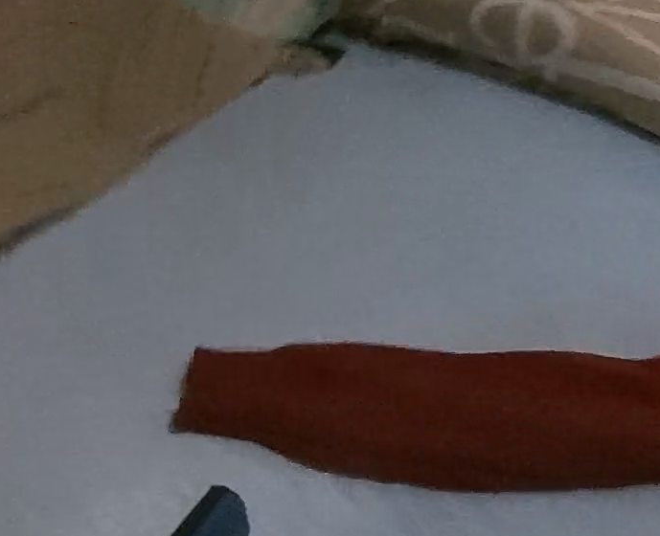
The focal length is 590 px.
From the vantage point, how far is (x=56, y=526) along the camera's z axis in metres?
0.27

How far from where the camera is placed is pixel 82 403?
1.096 ft

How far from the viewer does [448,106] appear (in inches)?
27.01

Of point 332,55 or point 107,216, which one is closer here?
point 107,216

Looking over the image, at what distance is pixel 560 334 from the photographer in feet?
1.27

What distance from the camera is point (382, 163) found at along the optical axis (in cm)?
56.5

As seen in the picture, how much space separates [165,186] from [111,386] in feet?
0.75

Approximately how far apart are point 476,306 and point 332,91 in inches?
15.82

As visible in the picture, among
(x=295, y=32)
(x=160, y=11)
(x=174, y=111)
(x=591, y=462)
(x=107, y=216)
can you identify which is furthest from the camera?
(x=295, y=32)

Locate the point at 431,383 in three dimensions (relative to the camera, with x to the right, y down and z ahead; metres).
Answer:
(0.059, 0.069, 0.342)

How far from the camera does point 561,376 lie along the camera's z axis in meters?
0.35

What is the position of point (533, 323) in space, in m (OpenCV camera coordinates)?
(0.142, 0.039, 0.394)

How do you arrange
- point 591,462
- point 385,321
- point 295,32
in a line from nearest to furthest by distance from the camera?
1. point 591,462
2. point 385,321
3. point 295,32

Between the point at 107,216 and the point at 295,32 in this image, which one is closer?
the point at 107,216

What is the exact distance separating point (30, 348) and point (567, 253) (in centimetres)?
42.3

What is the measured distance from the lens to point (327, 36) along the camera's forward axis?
0.88 metres

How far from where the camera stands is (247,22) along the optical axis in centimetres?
82.9

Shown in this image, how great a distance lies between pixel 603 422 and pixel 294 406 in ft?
0.60

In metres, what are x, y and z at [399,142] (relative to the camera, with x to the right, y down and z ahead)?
(0.069, -0.131, 0.603)

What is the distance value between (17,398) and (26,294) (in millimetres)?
102

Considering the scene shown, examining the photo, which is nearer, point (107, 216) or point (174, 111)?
point (107, 216)

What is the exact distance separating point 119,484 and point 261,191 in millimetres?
293

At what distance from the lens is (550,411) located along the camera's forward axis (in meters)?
0.32
